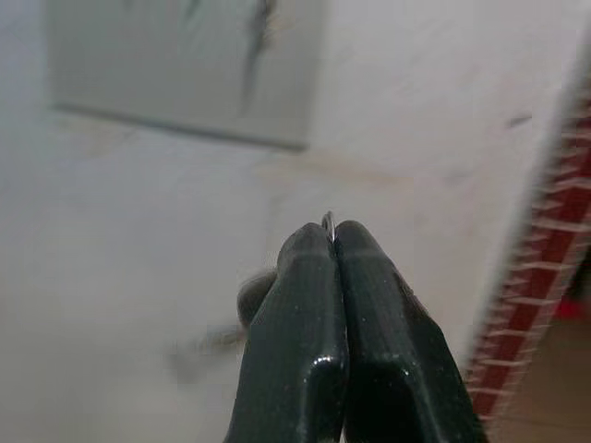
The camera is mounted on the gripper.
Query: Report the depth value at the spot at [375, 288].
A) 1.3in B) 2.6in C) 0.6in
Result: B
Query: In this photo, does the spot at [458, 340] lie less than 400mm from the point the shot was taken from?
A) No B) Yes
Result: A
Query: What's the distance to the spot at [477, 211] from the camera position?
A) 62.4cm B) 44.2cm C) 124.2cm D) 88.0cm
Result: B
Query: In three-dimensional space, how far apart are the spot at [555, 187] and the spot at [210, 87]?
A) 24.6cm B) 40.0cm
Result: B
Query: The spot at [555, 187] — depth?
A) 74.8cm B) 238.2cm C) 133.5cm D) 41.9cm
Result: D
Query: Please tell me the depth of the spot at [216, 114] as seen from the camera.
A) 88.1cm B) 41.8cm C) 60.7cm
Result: B
